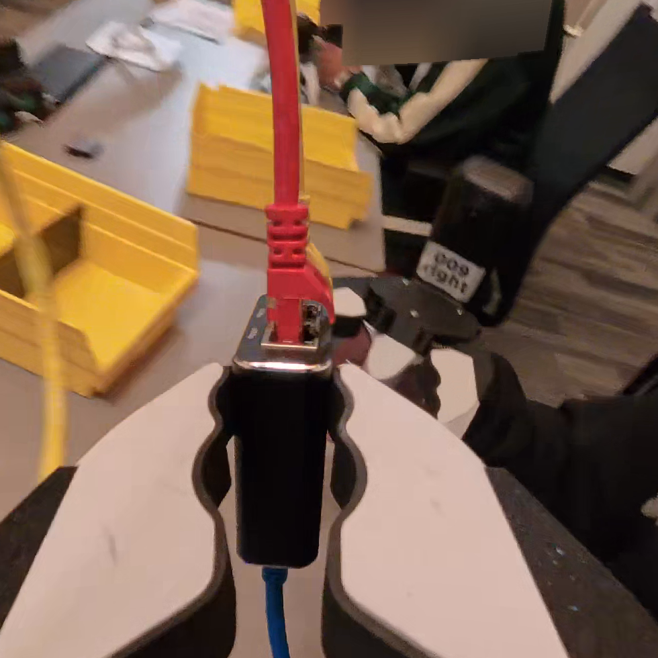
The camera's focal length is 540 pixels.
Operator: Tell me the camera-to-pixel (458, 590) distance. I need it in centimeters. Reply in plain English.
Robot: The depth is 6.9 centimetres.
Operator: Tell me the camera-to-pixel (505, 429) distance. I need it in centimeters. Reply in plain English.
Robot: The depth is 45.4 centimetres.
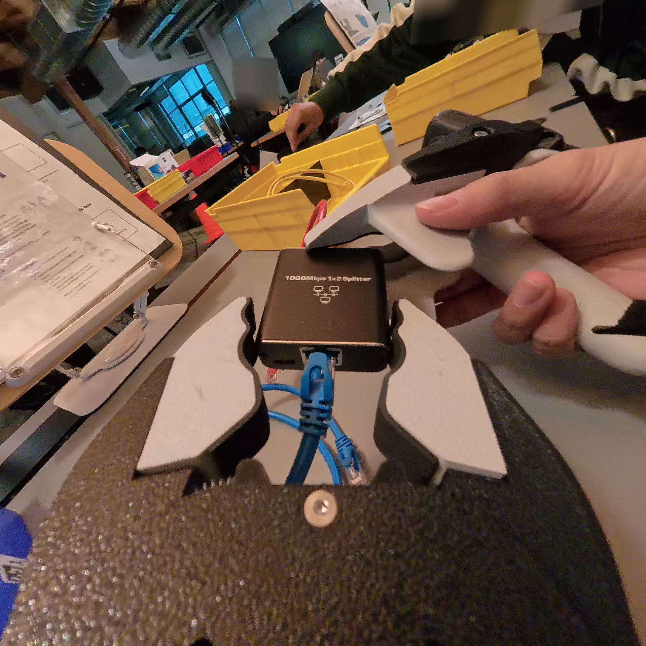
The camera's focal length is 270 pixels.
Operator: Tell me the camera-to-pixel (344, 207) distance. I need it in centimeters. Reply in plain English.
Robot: The depth is 12.4 centimetres.
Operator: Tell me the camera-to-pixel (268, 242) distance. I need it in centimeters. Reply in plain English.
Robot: The depth is 50.0 centimetres.
